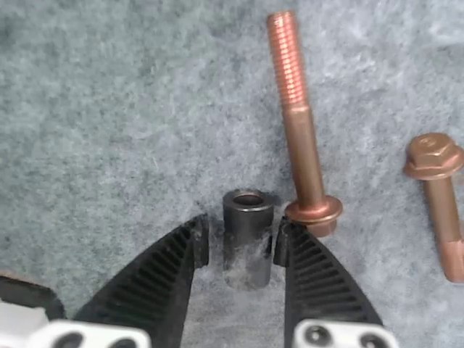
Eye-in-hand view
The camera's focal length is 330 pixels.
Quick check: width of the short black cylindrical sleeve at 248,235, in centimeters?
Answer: 1.7 cm.
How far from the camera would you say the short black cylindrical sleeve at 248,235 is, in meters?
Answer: 0.112 m.
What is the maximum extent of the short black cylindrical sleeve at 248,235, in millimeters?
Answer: 37 mm.
